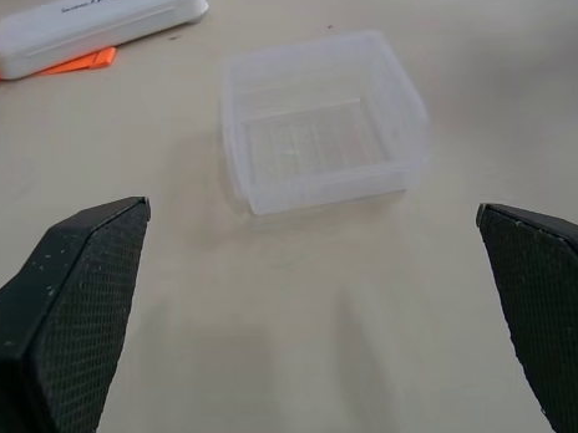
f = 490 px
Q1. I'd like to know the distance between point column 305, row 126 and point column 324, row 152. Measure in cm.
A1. 2.9

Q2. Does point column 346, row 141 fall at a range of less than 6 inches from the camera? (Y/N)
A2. N

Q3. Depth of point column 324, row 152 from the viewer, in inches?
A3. 11.5

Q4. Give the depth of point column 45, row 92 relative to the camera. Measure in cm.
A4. 40.4

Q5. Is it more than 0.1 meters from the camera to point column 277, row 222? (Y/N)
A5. Y

